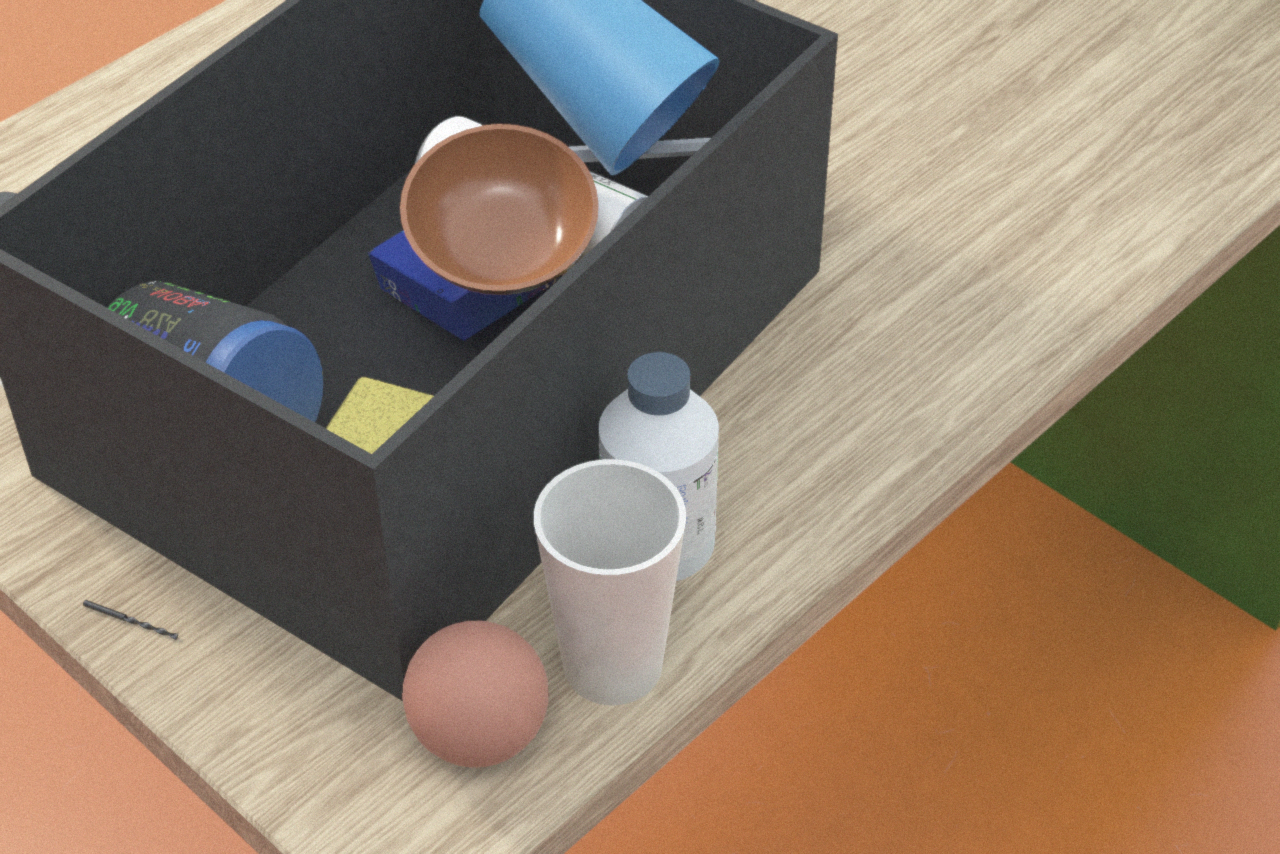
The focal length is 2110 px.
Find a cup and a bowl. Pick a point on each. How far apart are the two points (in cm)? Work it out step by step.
Cup: pixel (611, 603), depth ≈ 95.7 cm
Bowl: pixel (499, 208), depth ≈ 110.8 cm
Gap across the image ≈ 20.4 cm
Depth gap = 110.8 - 95.7 = 15.1 cm
Distance = sqrt(gap across the image^2 + depth gap^2) = sqrt(20.4^2 + 15.1^2) = 25.4 cm
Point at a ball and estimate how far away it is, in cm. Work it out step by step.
Location: (475, 693)
Edge pixels: (475, 621), (475, 766)
Span in pixels = 766 - 621 = 145 px
Real span ≈ 6.6 cm
Depth = focal length * real span / span in pixels = 2110 * 6.6 / 145 = 96.0 cm
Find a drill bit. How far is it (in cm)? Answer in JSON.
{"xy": [127, 618], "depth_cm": 106.2}
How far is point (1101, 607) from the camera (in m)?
1.87
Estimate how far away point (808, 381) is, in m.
1.18
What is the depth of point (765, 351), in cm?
119.6
